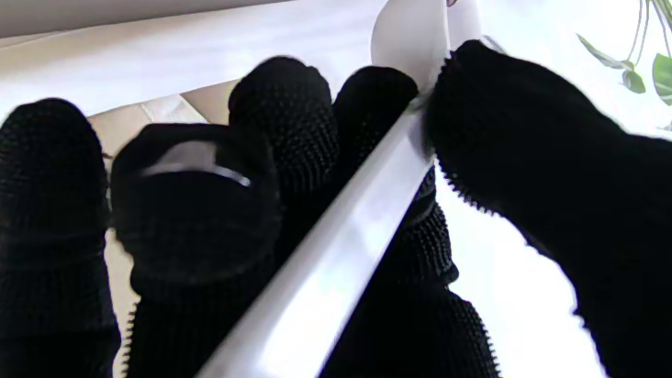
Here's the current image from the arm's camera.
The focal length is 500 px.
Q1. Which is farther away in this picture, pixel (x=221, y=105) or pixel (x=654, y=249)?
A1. Pixel (x=221, y=105) is deeper.

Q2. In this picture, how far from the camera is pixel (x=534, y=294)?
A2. About 458mm.

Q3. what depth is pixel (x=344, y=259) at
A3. Around 73mm.

